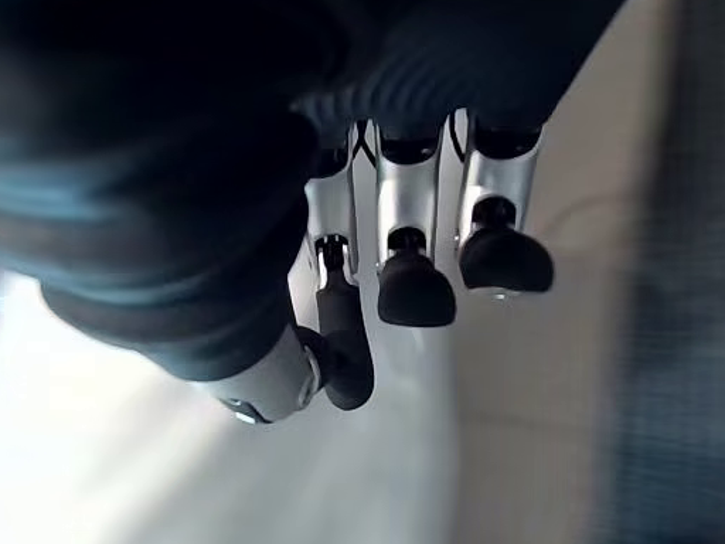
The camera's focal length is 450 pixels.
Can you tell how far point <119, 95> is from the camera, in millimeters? around 53 mm
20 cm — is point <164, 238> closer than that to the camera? yes
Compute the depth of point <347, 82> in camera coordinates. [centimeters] around 7.8 cm
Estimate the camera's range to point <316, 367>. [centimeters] around 13.3 cm
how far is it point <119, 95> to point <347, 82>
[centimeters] around 3.8 cm
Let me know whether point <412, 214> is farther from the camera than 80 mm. yes
